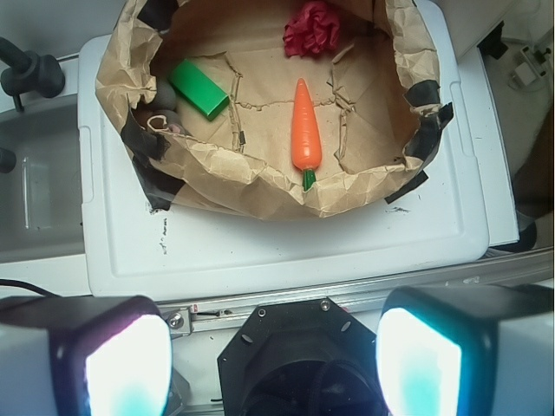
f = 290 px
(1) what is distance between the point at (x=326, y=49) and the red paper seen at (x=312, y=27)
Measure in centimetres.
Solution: 3.0 cm
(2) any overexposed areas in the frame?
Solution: yes, the glowing gripper tips at the bottom
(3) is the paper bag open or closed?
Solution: open
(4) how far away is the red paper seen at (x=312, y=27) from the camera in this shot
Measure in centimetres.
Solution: 28.2 cm
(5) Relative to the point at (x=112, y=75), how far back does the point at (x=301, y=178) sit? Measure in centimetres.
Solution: 8.3 cm
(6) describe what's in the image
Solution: A wrist or gripper camera looks down at an open brown paper bag on a white plastic lid or box, with a toy carrot, a green block and a crumpled red item inside it.
